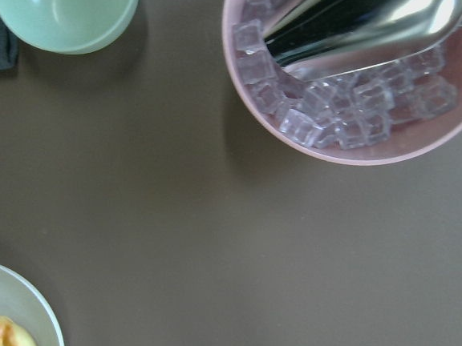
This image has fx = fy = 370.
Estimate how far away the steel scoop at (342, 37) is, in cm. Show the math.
Physical size ≈ 12.8 cm
Edges: (265, 37), (445, 37)
Size in pixels = 445 − 265 = 180 px
Distance = focal length × physical size ÷ size in pixels = 370 × 12.8 ÷ 180 = 26.3 cm
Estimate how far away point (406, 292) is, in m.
0.354
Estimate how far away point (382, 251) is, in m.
0.354
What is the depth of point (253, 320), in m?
0.367
